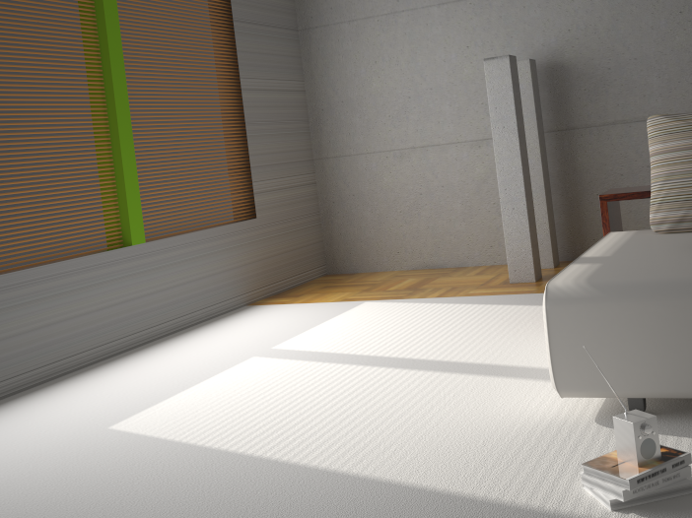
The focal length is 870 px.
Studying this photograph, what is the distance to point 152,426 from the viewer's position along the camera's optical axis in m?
4.04

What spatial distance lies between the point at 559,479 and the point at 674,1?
494 cm

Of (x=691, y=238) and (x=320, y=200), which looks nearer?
(x=691, y=238)

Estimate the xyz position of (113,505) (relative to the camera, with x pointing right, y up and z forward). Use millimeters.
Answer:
(-788, -832, 3150)

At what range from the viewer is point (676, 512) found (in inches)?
97.7

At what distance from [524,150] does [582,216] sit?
1.04 m

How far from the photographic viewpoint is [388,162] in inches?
308

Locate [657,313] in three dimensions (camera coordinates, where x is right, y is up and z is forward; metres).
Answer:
(1.12, -0.20, 3.11)

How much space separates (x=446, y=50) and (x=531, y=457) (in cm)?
502

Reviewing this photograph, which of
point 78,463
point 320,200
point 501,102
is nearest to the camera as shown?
point 78,463

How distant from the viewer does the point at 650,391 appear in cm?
318

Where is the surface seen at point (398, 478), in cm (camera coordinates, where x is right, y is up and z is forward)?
(18, -73, 303)

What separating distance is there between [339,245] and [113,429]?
4.31 meters

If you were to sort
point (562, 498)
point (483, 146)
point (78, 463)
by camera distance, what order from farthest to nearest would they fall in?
point (483, 146) → point (78, 463) → point (562, 498)

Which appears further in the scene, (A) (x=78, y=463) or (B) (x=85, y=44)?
(B) (x=85, y=44)

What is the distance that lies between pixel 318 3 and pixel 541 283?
134 inches

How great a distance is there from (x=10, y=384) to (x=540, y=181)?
13.4 feet

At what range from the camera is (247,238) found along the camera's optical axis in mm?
7130

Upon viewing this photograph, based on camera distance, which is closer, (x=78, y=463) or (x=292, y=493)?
(x=292, y=493)

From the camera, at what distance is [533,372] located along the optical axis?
13.3 feet

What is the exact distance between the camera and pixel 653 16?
660cm

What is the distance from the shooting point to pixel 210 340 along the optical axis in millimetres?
5849

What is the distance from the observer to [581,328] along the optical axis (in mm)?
3248
